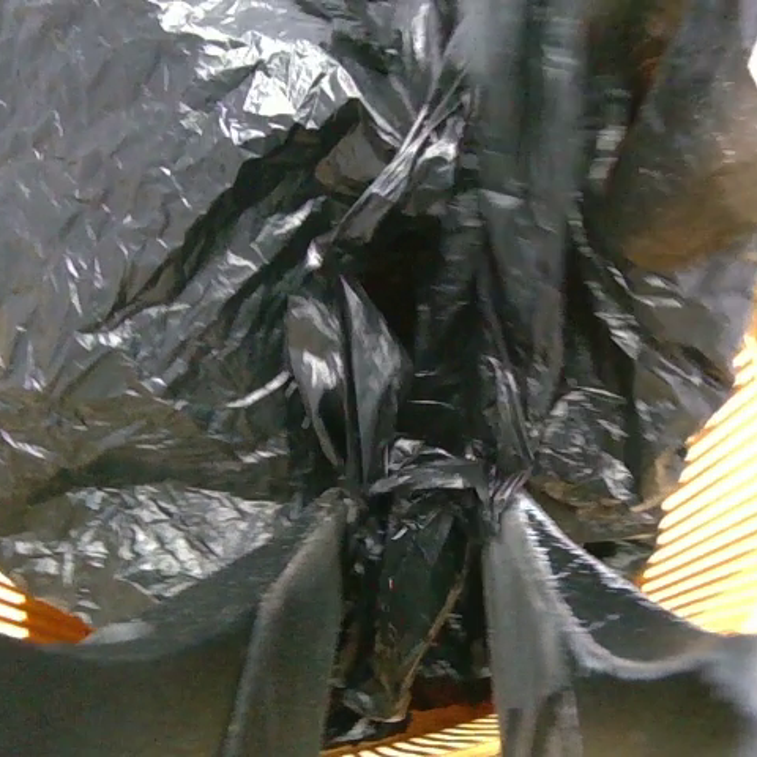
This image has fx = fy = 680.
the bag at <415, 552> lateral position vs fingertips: Left: 0.1cm
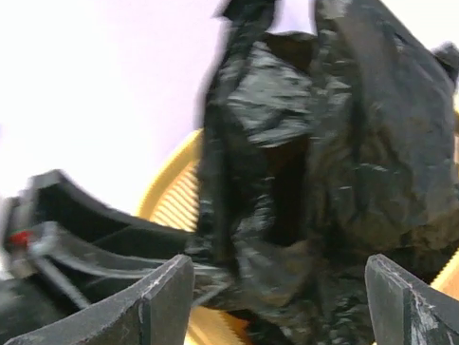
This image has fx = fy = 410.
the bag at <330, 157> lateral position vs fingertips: Right: 2.8cm
